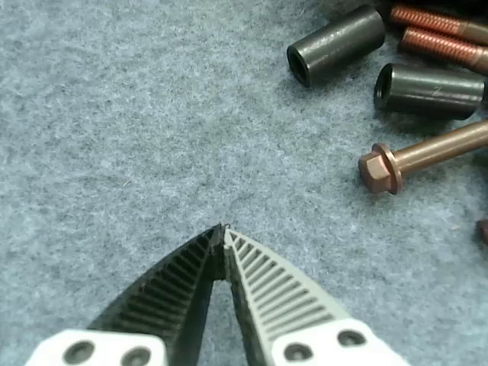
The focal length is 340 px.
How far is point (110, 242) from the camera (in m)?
0.138
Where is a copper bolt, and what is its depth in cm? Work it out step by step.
Pixel: (383, 167)
Edges: (360, 173), (477, 148)
Apparent span = sqrt((477 - 360)^2 + (173 - 148)^2) = 120 px
Actual span ≈ 4.3 cm
Depth = focal length * actual span / apparent span = 340 * 4.3 / 120 = 12.2 cm
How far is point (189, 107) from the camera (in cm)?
14.3
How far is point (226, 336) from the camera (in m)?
0.134
